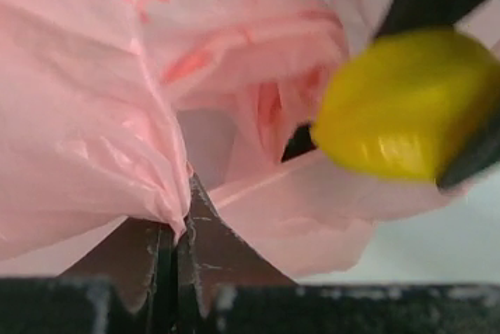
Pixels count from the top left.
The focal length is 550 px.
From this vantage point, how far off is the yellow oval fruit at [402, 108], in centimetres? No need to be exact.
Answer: About 21 centimetres.
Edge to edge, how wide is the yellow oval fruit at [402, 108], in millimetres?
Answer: It measures about 73 millimetres.
